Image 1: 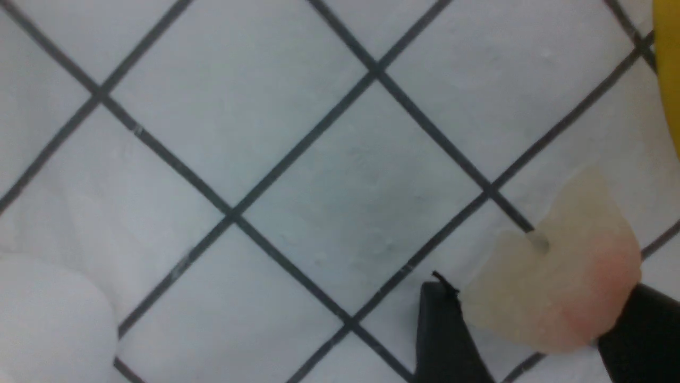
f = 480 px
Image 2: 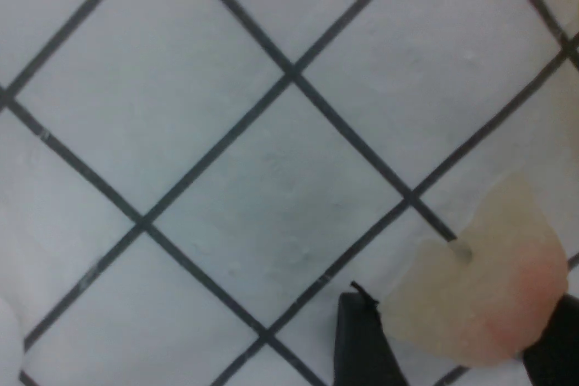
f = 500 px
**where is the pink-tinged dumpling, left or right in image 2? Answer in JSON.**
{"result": "right"}

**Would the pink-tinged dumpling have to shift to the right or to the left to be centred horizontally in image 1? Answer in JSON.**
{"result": "left"}

